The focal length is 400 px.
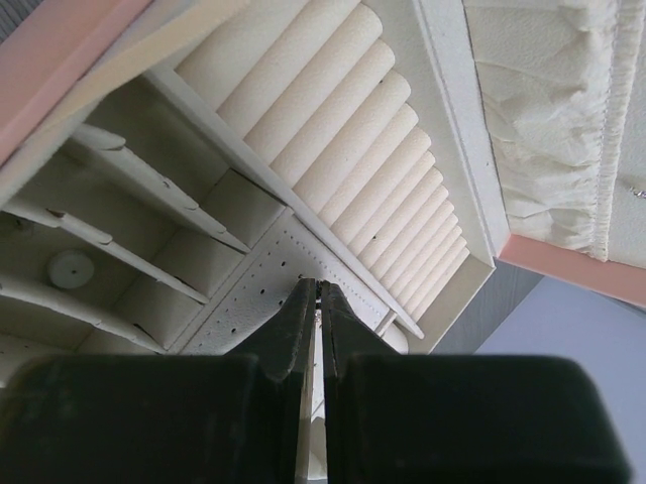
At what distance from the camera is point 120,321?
120mm

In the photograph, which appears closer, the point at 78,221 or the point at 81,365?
the point at 81,365

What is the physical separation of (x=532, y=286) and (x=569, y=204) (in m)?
0.529

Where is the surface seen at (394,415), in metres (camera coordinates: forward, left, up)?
(0.031, -0.006, -0.014)

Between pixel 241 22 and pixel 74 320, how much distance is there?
0.353ft

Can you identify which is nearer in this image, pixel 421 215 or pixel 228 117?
pixel 228 117

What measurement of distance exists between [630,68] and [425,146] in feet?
0.229

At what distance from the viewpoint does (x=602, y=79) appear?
12.0 centimetres

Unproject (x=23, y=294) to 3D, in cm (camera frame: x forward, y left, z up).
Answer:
(8.6, 6.6, -1.2)

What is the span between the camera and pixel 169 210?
0.399ft

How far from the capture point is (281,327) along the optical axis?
9.5 cm

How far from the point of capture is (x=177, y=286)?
4.44 inches

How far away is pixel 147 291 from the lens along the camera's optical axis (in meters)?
0.132

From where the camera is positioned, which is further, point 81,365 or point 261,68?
point 261,68

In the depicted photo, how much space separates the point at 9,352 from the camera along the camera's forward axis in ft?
0.353

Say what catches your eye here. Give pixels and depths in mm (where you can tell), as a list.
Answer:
- perforated panel (253, 308): 135 mm
- ring rolls (343, 162)

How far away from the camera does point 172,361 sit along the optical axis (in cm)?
3.4
